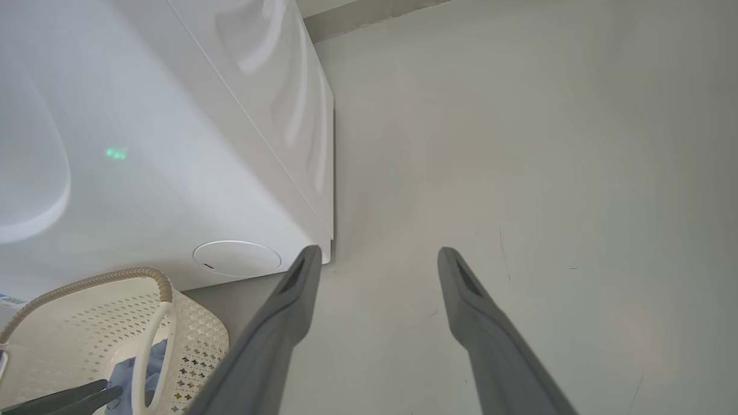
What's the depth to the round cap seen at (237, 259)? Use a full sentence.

The camera sees the round cap seen at (237, 259) at a depth of 0.352 m.

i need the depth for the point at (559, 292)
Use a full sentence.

The z-distance from the camera to the point at (559, 292) is 0.294 m.

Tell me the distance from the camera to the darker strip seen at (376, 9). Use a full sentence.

The darker strip seen at (376, 9) sits 0.655 m from the camera.

